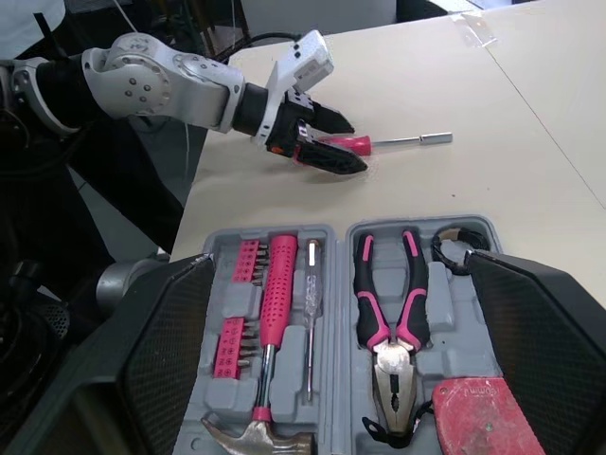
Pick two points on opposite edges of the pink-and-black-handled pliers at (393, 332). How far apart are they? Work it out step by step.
Real span ≈ 4.9 cm
Edges: (357, 334), (429, 331)
Span in the image = √((429 − 357)² + (334 − 331)²) = 72 px
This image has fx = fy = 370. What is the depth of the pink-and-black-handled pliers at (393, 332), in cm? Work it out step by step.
Depth = focal length × real span ÷ span in the image = 370 × 4.9 ÷ 72 = 25.2 cm
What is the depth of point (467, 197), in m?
0.35
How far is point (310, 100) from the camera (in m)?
0.38
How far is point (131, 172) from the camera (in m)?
0.88
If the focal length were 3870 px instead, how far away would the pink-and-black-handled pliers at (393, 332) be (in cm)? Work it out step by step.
Depth = focal length × real span ÷ span in the image = 3870 × 4.9 ÷ 72 = 263.4 cm
